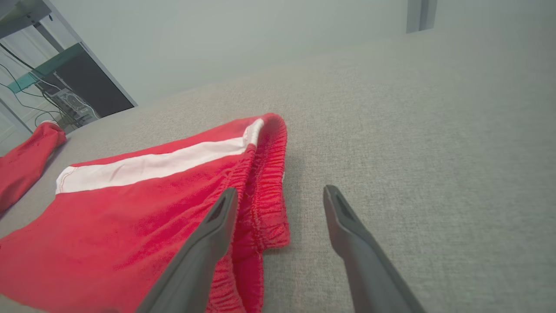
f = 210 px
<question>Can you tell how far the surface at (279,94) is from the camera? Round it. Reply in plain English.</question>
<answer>Roughly 27 cm.</answer>
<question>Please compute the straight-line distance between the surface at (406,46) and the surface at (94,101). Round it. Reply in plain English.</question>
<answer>About 138 cm, straight-line.</answer>
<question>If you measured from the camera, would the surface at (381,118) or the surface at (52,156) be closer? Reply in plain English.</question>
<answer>Looks like the surface at (381,118).</answer>
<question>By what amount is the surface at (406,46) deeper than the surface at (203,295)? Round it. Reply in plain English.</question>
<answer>Close to 20 cm.</answer>
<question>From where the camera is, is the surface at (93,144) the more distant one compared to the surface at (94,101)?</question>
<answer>nope</answer>
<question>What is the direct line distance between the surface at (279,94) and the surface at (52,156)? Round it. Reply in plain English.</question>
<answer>Best guess: 49 cm.</answer>
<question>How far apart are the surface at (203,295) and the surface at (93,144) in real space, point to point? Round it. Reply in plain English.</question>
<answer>approx 44 cm</answer>
